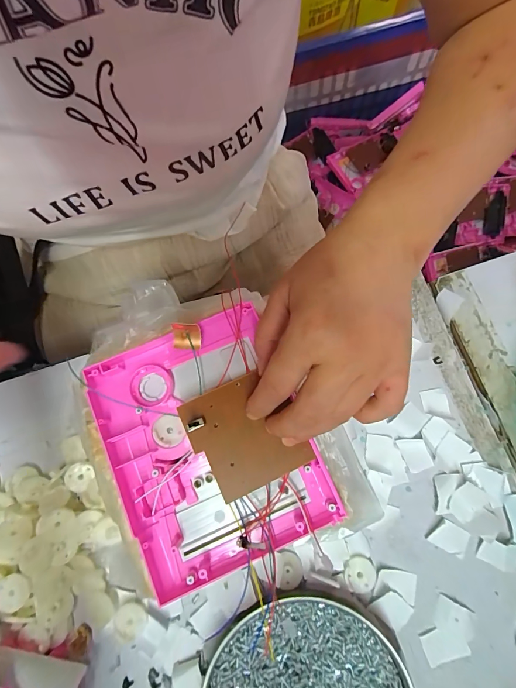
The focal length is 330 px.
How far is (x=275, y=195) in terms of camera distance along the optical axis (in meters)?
0.357

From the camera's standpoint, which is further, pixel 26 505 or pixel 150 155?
pixel 26 505

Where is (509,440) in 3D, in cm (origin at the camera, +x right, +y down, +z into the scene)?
(19.4, 7.5, 25.7)

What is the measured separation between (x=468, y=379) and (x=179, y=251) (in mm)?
290

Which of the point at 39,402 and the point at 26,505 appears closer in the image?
the point at 26,505

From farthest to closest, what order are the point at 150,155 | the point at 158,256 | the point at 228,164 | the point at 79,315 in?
the point at 79,315, the point at 158,256, the point at 228,164, the point at 150,155

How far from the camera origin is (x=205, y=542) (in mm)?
227

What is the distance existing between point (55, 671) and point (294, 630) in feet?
0.523

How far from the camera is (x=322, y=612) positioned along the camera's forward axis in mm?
232

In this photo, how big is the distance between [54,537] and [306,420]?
0.688 ft

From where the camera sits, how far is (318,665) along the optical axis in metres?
0.226

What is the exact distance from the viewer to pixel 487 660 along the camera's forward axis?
230 mm

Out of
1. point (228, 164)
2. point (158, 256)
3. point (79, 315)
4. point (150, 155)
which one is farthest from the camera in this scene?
point (79, 315)

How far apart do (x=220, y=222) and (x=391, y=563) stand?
324mm

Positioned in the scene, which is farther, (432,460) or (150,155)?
(432,460)

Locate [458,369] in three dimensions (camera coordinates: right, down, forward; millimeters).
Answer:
(167, 21, 278)

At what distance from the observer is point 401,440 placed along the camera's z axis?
265 millimetres

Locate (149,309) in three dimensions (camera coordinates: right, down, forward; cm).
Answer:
(-8.4, -2.7, 25.7)

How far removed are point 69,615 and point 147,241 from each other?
31.1 centimetres

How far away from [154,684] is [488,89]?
44.9cm

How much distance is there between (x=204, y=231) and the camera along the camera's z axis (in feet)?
1.071

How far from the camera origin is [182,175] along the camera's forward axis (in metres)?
0.219

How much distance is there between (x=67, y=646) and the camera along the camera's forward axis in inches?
9.47
